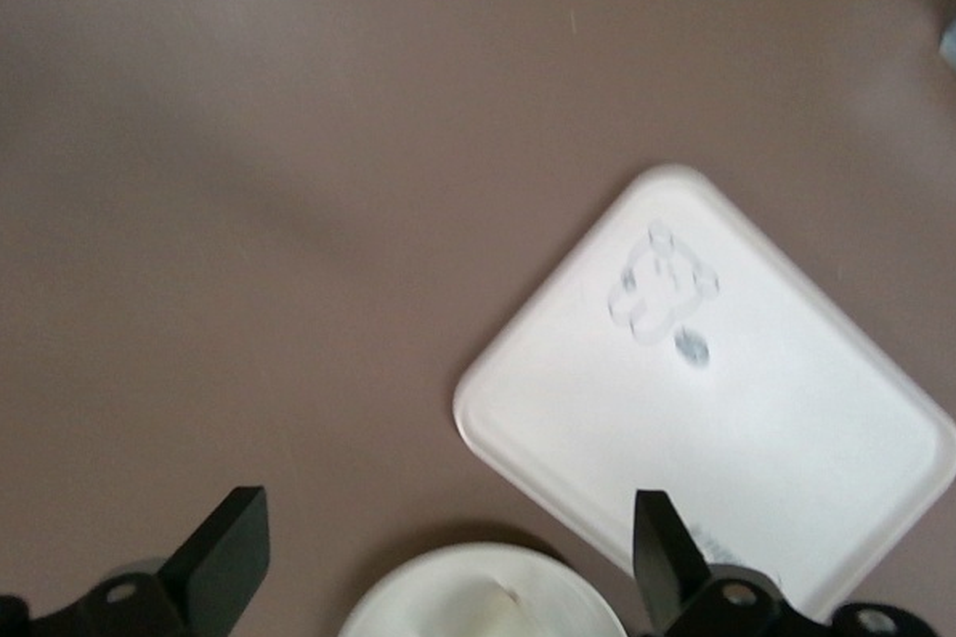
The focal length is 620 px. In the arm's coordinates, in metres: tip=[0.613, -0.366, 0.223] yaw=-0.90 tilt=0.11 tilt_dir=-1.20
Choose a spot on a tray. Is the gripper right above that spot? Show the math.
Tray: at (725, 398)
Where the gripper would land: (436, 347)
Error right in the picture: about 0.187 m
Error up in the picture: about -0.039 m
Picture right, in the arm's axes = (cos(yaw), sin(yaw)) = (cos(-0.90), sin(-0.90)) = (0.622, -0.783)
Picture up, in the arm's axes = (-sin(yaw), cos(yaw)) = (0.783, 0.622)
Move = error right * picture right + error up * picture up = 0.187 * (0.622, -0.783) + (-0.039) * (0.783, 0.622) = (0.086, -0.171) m
Target = tip + move = (0.613, -0.366) + (0.086, -0.171) = (0.699, -0.537) m
Length of the move = sqrt(0.086^2 + (-0.171)^2) = 0.191 m
Lined up (within 0.02 m)? 0.191 >= 0.02, so no
